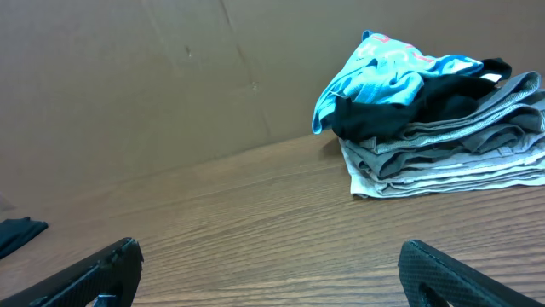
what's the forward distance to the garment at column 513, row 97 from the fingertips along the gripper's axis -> 25.3 centimeters.
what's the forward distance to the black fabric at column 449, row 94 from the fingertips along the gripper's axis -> 26.9 centimeters.
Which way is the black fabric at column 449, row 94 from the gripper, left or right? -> Right.
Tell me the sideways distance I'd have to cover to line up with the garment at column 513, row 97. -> 28.8 centimeters to the right.
